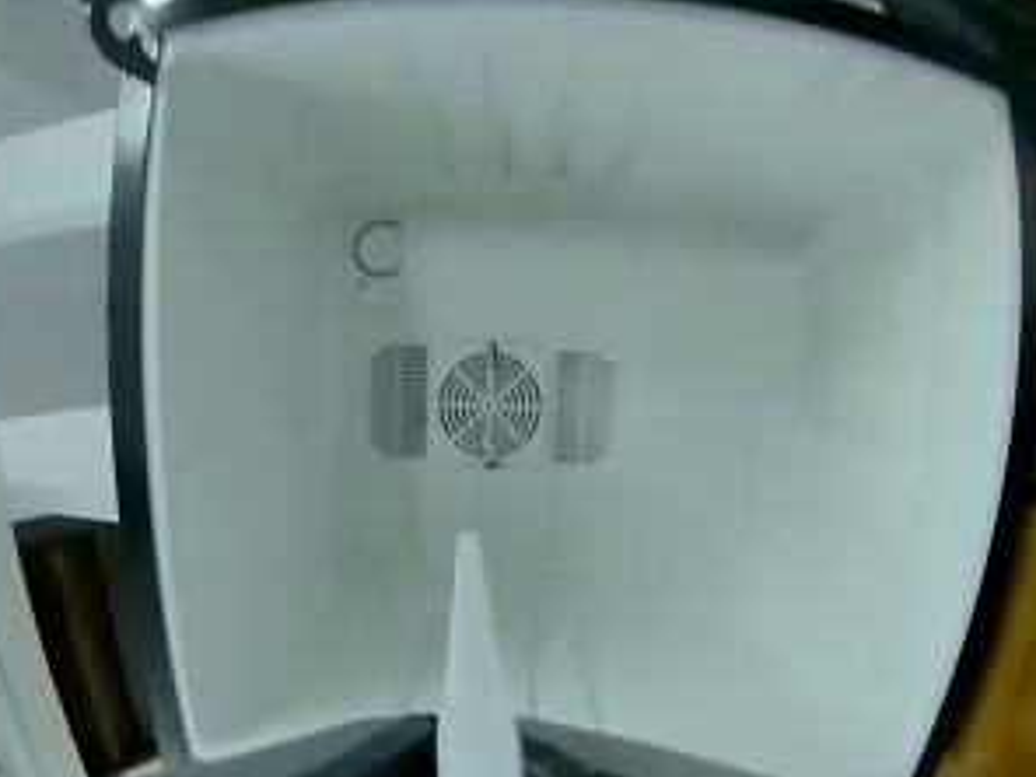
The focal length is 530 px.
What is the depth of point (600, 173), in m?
0.342
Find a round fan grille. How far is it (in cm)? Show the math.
Location: (484, 404)
Endpoints: (452, 441), (526, 367)
Span in pixels = √((526 - 452)² + (441 - 367)²) = 105 px
Real span ≈ 8.5 cm
Depth = focal length · real span / span in pixels = 530 · 8.5 / 105 = 42.9 cm
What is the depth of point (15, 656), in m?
1.541
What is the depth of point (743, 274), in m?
0.378
